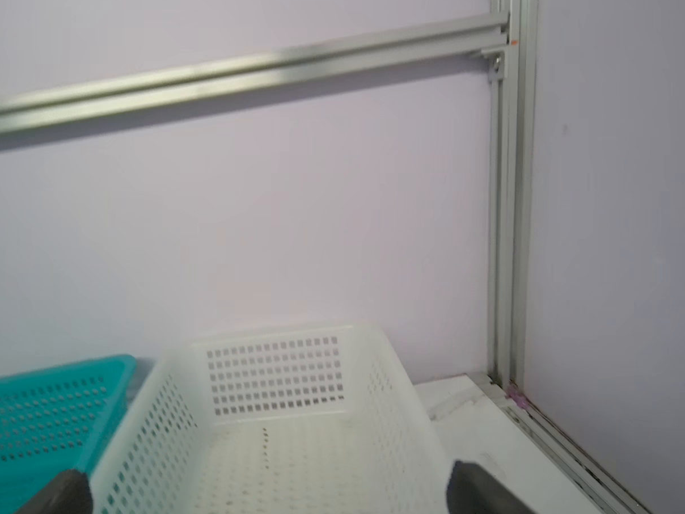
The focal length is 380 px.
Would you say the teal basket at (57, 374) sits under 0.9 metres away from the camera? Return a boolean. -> True
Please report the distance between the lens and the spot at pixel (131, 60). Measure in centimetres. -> 37.6 centimetres.
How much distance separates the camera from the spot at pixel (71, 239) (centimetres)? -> 39.4 centimetres.
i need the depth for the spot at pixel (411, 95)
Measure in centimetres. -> 46.4 centimetres.
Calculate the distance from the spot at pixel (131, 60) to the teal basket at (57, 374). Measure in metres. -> 0.350 metres.
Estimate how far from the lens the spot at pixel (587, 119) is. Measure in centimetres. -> 41.1 centimetres.
